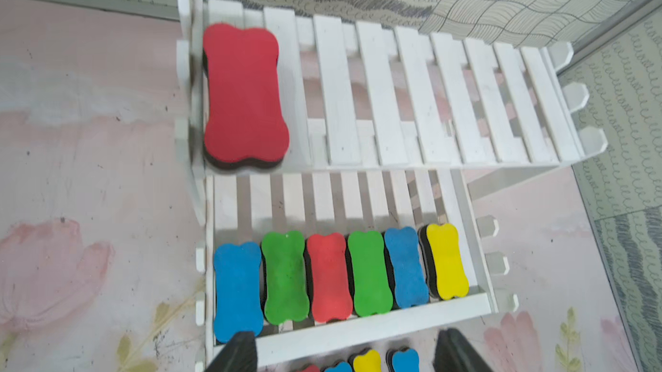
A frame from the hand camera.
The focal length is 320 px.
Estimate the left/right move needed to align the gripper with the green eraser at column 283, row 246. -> My estimate is 5.5 cm to the left.
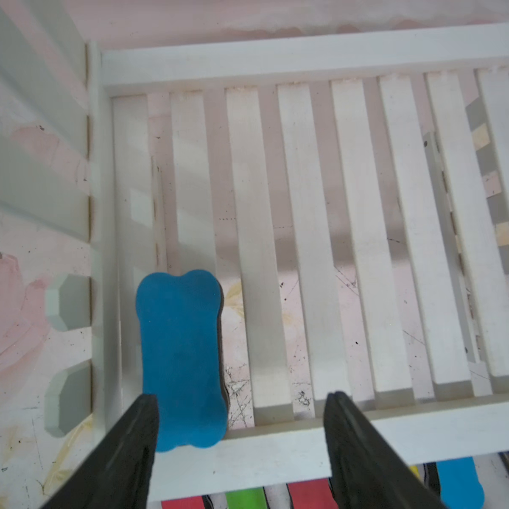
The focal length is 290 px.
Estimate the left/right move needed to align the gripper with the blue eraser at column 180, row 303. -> My estimate is 2.7 cm to the left.
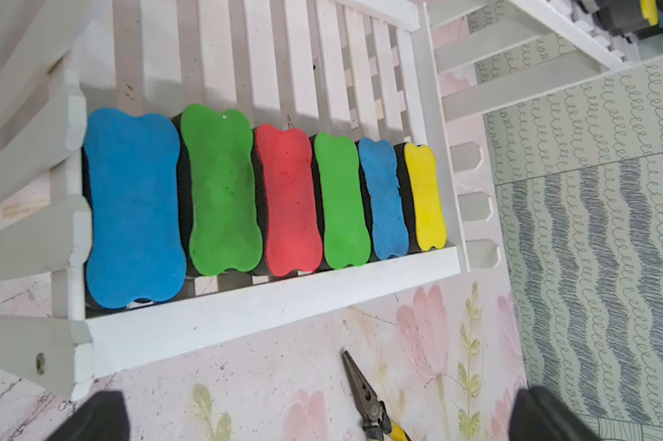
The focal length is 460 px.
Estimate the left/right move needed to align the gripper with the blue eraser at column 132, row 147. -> My estimate is 7.4 cm to the left.
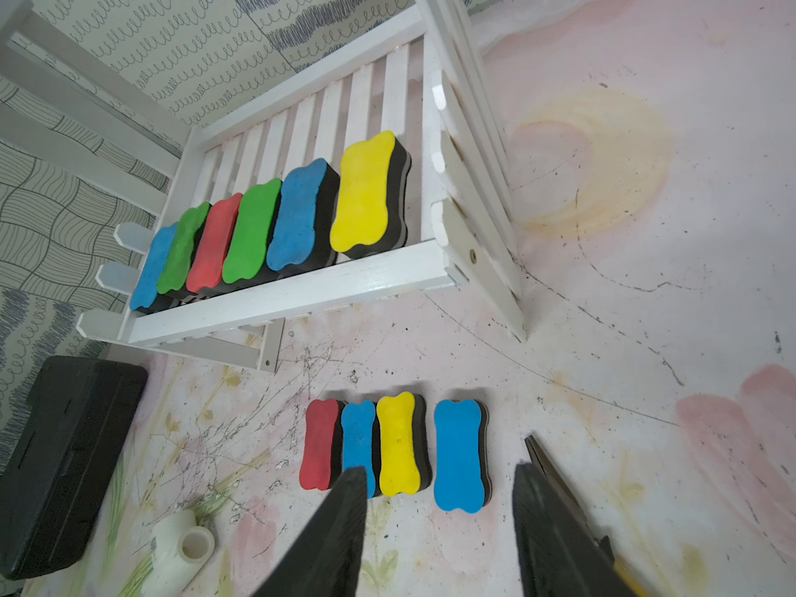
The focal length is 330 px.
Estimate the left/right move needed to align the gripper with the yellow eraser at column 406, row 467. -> My estimate is 2.5 cm to the left.
